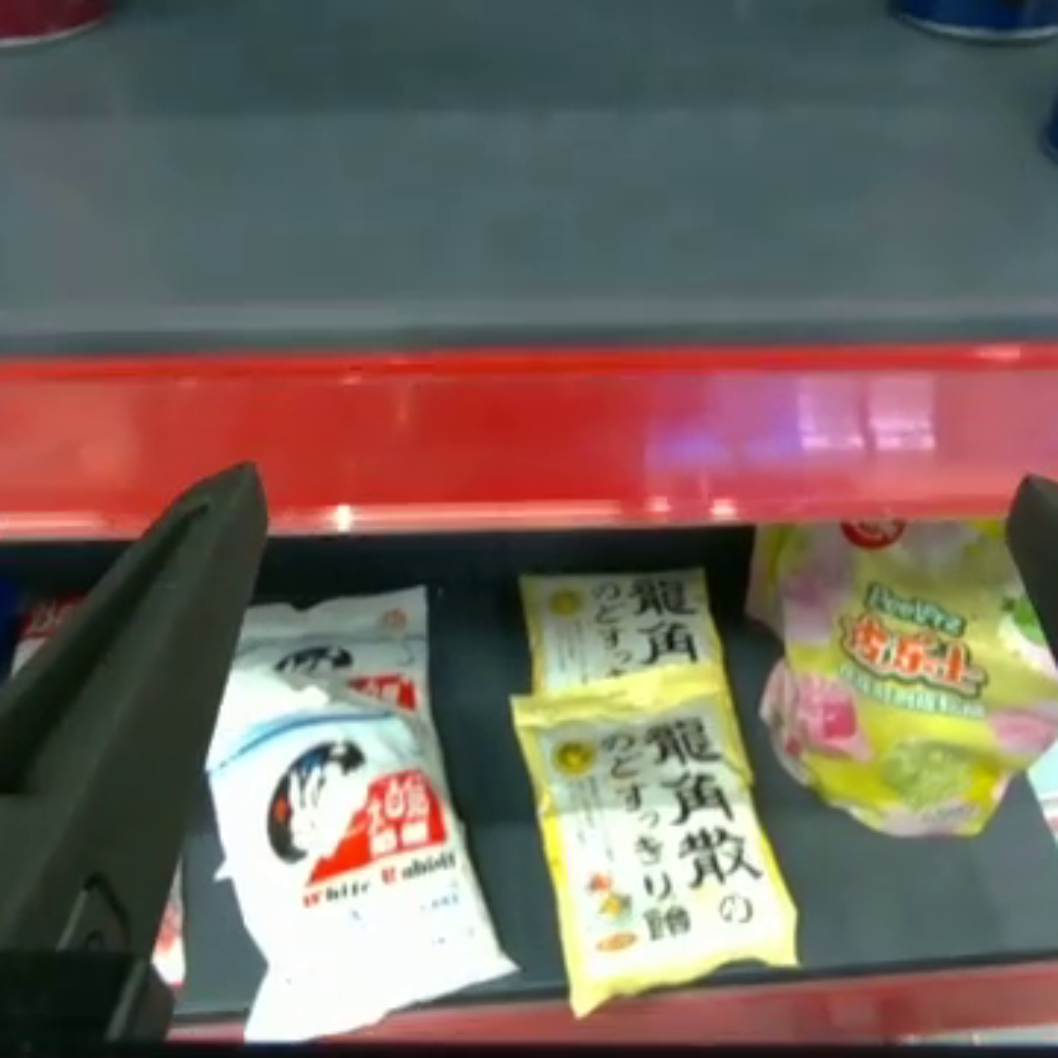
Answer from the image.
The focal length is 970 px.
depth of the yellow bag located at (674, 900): 45 centimeters
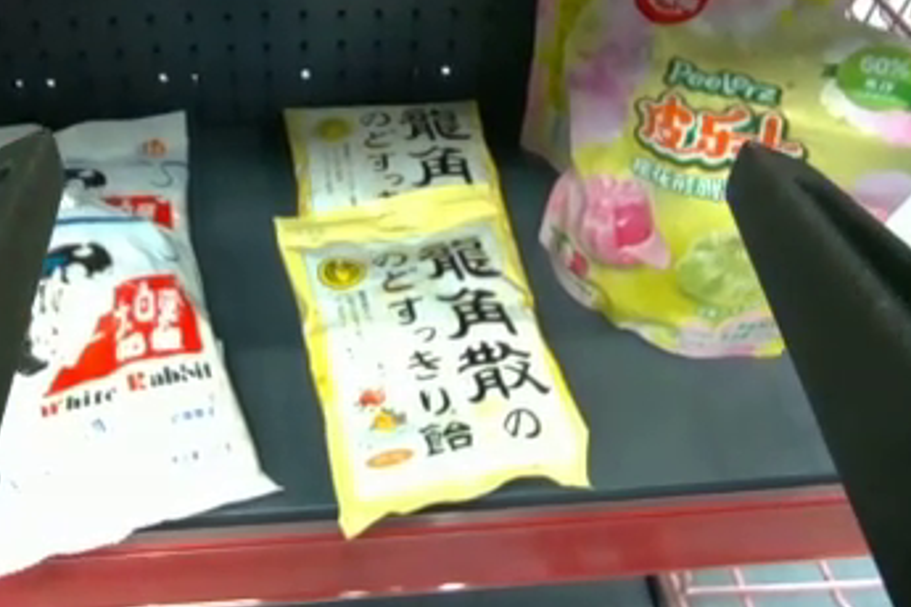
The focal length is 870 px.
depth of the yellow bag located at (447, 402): 37 centimeters
